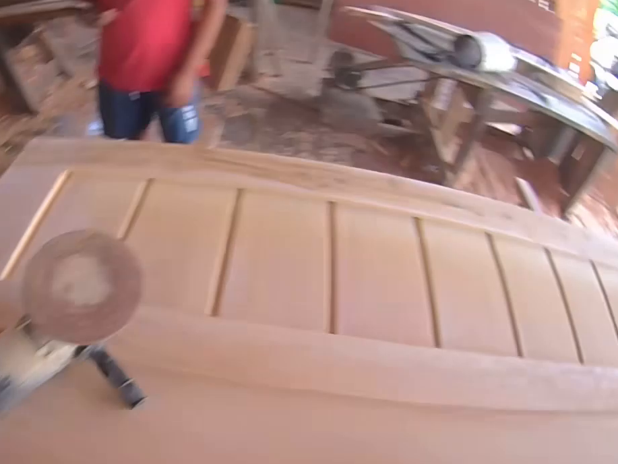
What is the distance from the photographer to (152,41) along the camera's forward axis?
121.8cm

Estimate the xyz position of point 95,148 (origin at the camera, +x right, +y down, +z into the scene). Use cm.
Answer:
(-52.5, -22.5, 93.5)

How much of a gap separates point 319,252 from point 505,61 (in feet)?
6.329

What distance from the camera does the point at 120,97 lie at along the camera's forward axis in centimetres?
139.6

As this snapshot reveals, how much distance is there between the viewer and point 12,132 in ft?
7.401

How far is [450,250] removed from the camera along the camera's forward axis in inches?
37.08

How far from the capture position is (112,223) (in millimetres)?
808

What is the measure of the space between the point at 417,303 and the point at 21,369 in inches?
28.43

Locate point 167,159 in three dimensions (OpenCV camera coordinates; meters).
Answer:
(-0.342, -0.184, 0.973)

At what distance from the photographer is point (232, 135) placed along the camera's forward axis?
2.748 meters

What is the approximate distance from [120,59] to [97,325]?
1.119 metres

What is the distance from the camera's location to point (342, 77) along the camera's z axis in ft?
9.766

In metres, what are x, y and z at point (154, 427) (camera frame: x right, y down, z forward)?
(-0.212, 0.283, 0.519)

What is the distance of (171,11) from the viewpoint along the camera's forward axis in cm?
118.3

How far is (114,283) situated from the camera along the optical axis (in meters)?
0.521
